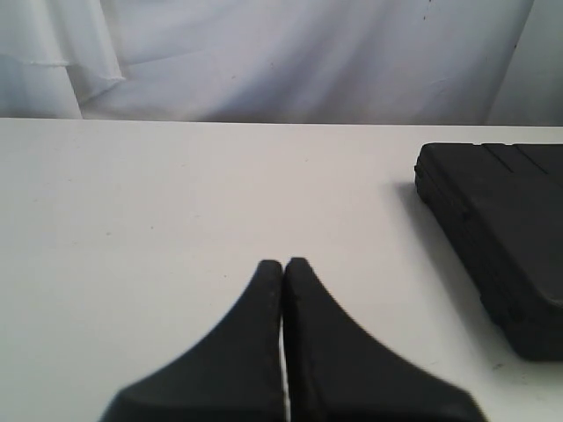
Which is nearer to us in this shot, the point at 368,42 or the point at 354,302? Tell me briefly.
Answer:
The point at 354,302 is closest.
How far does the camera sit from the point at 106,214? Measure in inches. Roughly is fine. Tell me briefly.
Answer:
Looks like 19 inches.
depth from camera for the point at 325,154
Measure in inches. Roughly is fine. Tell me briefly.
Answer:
24 inches from the camera.
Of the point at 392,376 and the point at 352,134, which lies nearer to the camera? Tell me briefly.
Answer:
It's the point at 392,376.
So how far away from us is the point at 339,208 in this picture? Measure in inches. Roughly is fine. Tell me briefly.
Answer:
That's 19 inches.
